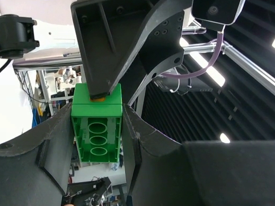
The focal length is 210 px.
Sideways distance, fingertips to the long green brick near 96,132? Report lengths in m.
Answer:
0.003 meters left
